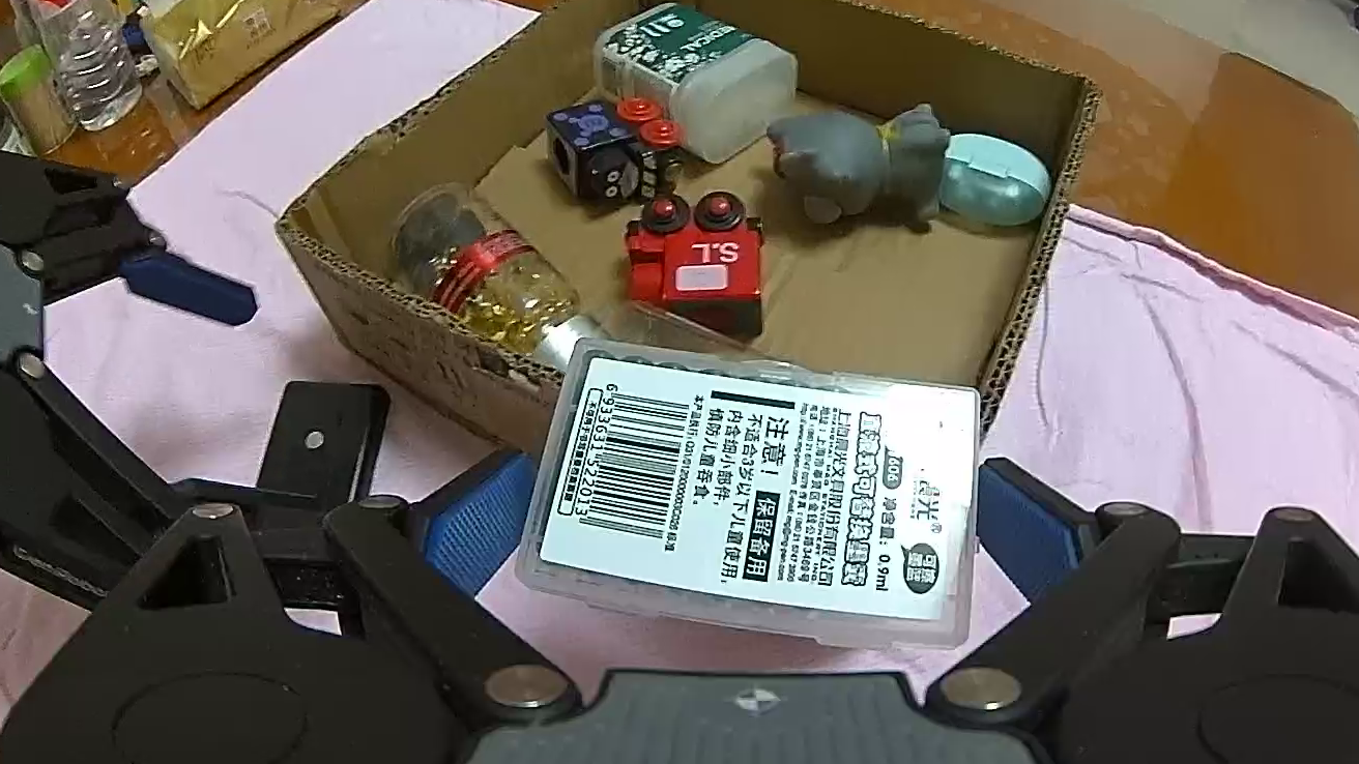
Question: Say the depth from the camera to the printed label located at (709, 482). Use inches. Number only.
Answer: 5.0

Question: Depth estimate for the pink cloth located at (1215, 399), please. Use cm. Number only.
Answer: 29.1

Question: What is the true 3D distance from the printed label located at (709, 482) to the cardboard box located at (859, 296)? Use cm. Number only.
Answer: 19.1

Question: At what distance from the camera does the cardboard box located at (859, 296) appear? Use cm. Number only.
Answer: 31.0

